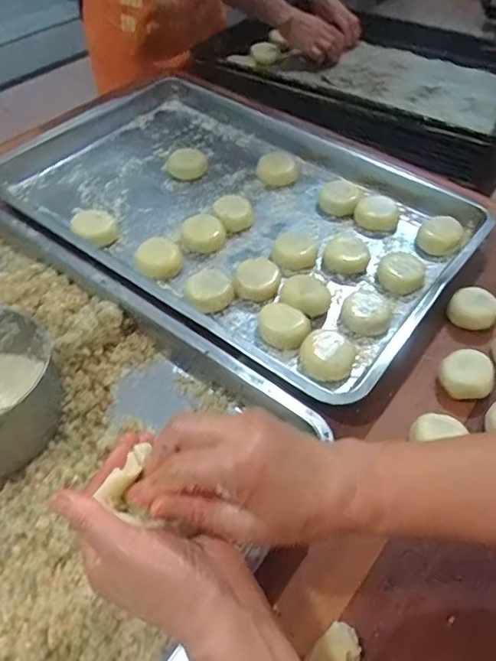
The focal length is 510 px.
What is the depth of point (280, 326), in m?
0.54
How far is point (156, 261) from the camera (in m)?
0.61
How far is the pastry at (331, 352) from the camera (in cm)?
53.4
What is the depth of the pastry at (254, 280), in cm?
60.7
